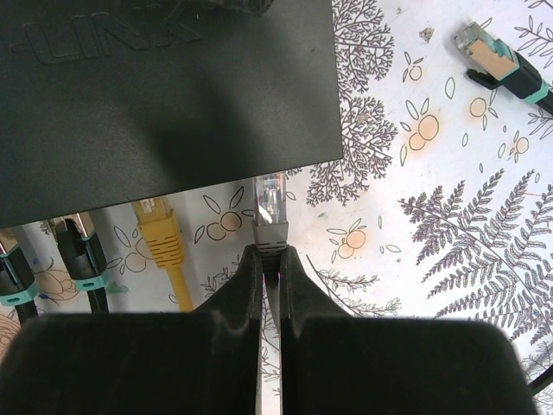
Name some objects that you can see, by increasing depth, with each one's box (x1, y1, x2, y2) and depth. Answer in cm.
1. black ethernet cable: [48, 213, 109, 313], 12.2 cm
2. yellow ethernet cable: [132, 196, 194, 312], 12.6 cm
3. black ethernet cable: [0, 228, 39, 326], 12.6 cm
4. black ethernet cable: [454, 22, 553, 115], 13.3 cm

